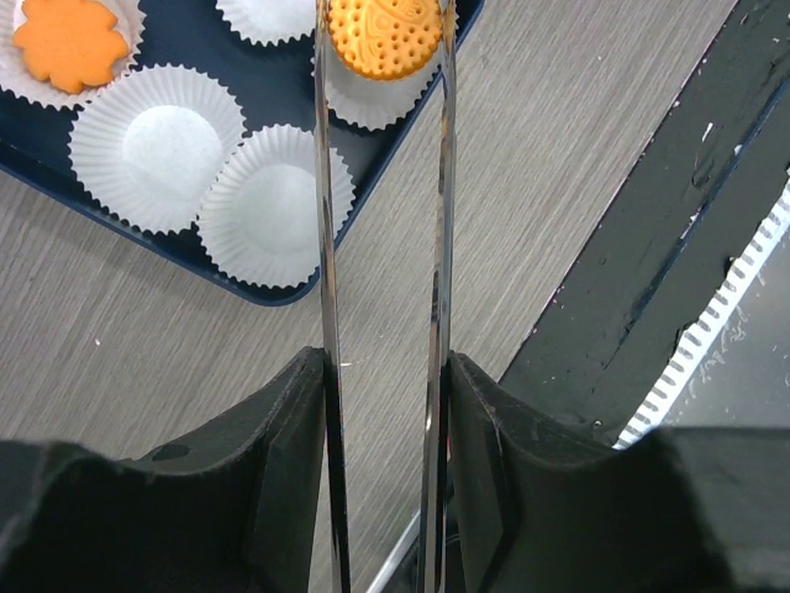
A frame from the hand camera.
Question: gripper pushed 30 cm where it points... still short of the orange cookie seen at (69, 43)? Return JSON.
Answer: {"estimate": false}

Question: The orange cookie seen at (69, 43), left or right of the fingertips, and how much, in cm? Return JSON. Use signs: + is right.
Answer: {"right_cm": -14.1}

